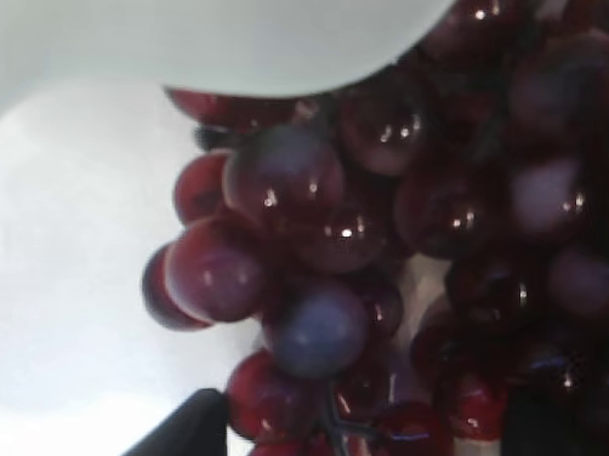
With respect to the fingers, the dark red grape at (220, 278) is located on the left.
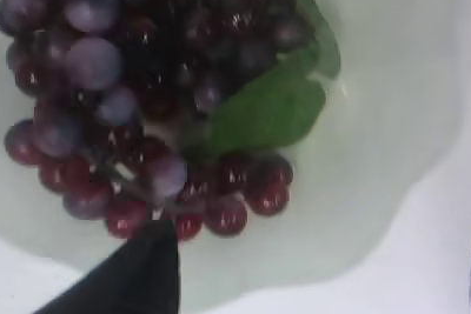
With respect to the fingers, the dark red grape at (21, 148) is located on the left.
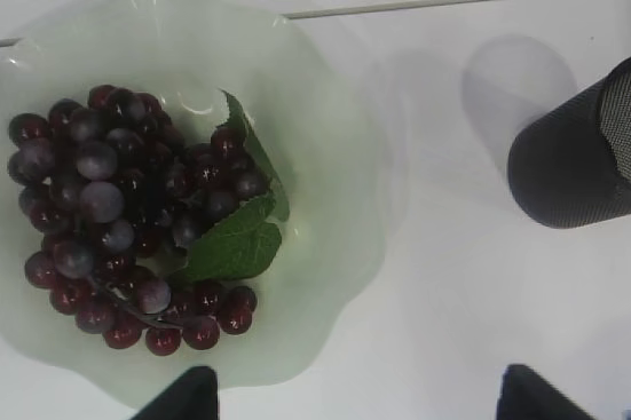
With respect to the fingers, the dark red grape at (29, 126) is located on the left.
